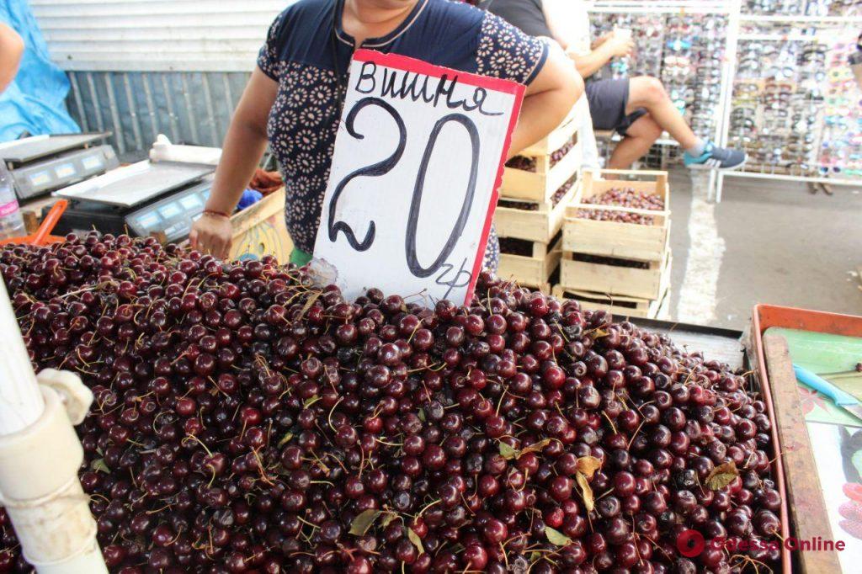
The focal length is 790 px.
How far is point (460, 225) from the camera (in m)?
1.22
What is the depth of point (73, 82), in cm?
366.3
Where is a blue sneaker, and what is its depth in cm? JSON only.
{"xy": [716, 158], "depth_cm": 360.2}
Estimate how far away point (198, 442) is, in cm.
111.8
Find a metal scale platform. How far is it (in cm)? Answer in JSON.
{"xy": [140, 201], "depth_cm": 203.2}
